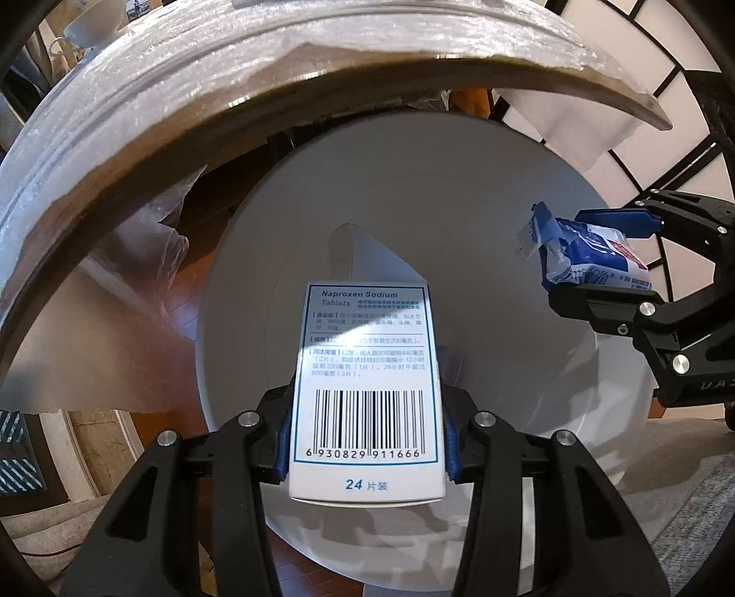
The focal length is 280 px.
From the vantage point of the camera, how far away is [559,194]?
0.144 metres

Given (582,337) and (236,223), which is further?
(582,337)

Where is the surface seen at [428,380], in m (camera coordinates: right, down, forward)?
(0.019, 0.024, 0.080)

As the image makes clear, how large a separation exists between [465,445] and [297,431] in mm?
46

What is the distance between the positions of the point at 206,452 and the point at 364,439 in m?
0.046

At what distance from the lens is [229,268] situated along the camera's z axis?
0.115m

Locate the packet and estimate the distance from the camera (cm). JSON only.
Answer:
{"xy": [592, 256], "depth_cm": 8.6}

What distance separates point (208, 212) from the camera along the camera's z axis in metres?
0.831

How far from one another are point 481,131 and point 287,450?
7.05 inches

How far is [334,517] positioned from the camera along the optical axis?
110mm

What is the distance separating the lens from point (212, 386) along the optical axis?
0.348 ft

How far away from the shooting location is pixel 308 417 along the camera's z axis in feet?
0.241

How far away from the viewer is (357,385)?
7.9 cm

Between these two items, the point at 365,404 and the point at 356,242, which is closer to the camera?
the point at 365,404

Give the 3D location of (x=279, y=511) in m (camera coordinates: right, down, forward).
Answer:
(-0.039, 0.096, 0.097)

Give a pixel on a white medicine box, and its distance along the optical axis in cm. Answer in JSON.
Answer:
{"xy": [364, 391], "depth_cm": 7.8}

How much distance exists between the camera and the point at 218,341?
0.367 ft

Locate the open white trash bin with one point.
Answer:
(459, 193)

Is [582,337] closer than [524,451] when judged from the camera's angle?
No
